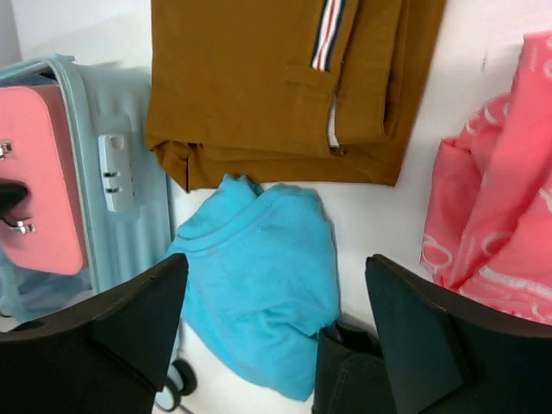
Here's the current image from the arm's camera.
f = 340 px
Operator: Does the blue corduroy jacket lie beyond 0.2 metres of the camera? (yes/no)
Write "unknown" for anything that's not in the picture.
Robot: unknown
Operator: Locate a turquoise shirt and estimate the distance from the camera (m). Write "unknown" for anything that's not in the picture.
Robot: <260, 285>, 0.33 metres
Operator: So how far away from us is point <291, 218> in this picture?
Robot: I'd say 0.31 metres.
